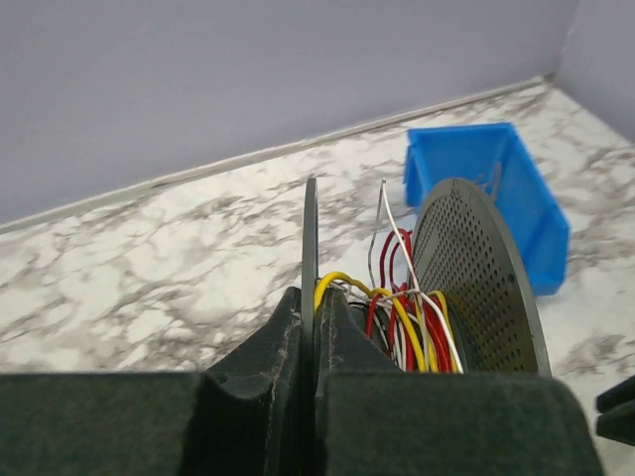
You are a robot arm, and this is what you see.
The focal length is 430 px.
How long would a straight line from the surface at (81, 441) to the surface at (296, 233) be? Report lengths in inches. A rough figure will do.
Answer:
24 in
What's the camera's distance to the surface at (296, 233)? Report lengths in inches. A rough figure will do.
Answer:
25 in
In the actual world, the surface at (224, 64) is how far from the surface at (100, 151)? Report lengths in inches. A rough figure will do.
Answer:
9 in
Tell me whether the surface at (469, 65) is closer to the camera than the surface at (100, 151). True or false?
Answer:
False
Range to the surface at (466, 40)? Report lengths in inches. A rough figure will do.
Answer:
30 in
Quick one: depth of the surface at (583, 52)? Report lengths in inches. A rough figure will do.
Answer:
32 in
